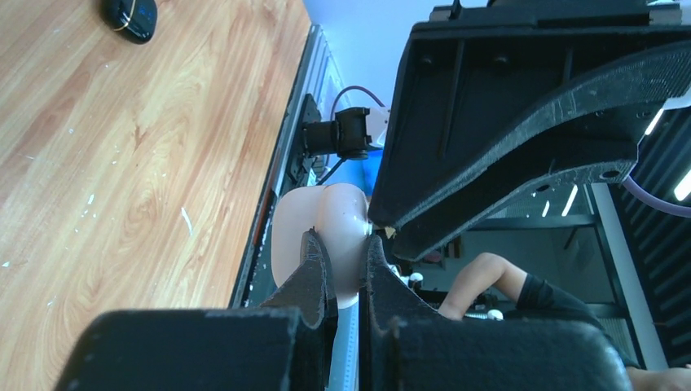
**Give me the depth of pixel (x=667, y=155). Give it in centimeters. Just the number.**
293.7

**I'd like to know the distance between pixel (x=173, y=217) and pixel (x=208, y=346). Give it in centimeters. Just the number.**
37.2

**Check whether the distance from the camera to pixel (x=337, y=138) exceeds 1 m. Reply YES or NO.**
NO

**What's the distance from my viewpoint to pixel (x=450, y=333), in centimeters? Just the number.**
3.3

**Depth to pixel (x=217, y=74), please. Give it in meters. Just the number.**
0.443

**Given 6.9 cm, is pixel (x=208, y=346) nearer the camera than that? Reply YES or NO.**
YES

